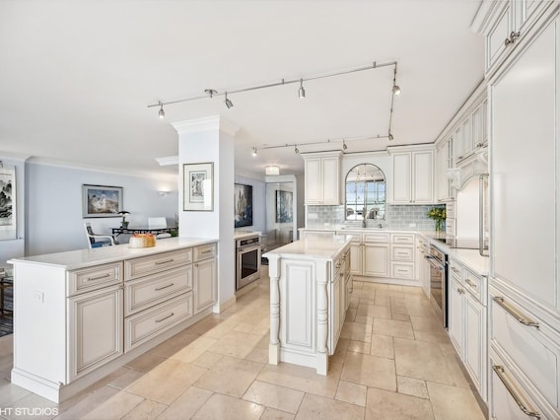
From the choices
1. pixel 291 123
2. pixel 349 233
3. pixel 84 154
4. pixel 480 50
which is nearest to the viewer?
pixel 480 50

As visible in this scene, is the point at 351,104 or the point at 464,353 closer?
the point at 464,353

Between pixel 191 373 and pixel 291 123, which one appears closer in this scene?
pixel 191 373

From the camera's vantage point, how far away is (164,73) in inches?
88.9

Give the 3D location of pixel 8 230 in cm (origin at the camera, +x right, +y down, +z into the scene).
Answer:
(-563, 42, 559)

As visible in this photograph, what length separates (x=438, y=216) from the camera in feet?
14.8

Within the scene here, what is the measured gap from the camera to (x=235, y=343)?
8.69 ft

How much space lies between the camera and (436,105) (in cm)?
283

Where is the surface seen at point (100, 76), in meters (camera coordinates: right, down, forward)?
(-1.59, -1.19, 2.35)

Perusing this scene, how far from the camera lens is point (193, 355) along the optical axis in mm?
2454

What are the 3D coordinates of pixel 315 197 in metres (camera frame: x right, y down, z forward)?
(0.79, -0.26, 5.38)

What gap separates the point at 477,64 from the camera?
2.01 meters

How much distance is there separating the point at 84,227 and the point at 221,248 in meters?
5.52

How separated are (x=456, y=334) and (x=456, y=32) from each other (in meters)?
2.43

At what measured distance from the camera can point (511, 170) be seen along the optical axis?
121 centimetres

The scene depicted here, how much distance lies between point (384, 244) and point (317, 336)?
293cm

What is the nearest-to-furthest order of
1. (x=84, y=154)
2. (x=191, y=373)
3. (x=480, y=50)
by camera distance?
(x=480, y=50), (x=191, y=373), (x=84, y=154)

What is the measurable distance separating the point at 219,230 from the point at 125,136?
240 cm

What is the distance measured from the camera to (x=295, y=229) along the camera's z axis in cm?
873

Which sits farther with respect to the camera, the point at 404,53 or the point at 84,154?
the point at 84,154

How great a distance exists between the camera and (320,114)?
3196mm

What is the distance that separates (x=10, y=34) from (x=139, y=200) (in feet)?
23.7

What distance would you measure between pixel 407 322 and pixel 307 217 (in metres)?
3.14
